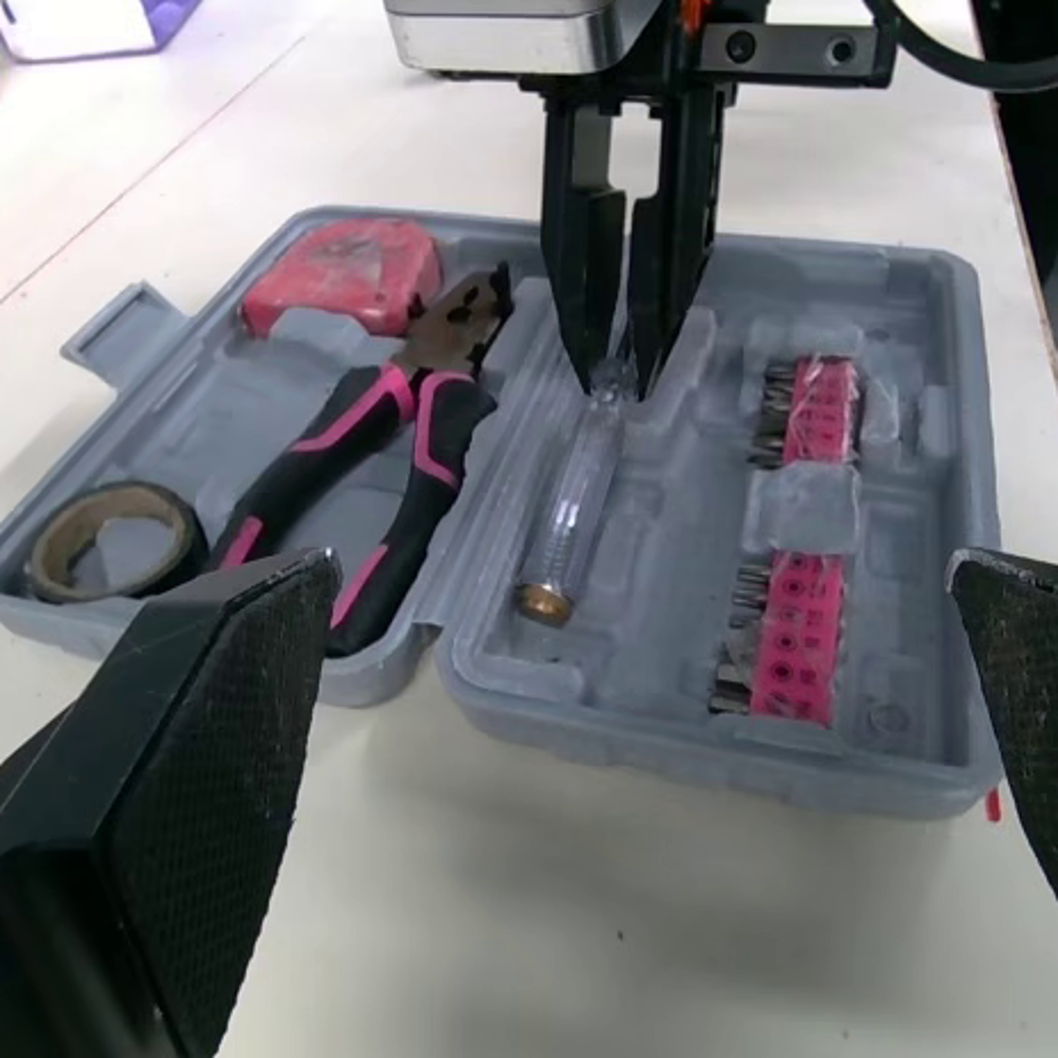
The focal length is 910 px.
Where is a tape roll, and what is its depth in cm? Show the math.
Position in the image: (71, 527)
Opposite edges: (34, 548), (204, 532)
Size in pixels = sqrt((204 - 34)**2 + (548 - 532)**2) = 171 px
True size ~ 4.4 cm
Depth = focal length * true size / size in pixels = 910 * 4.4 / 171 = 23.4 cm
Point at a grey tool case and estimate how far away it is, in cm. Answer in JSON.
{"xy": [609, 687], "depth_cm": 19.9}
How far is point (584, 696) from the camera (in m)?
0.19
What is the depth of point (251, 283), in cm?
31.7
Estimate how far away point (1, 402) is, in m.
0.30
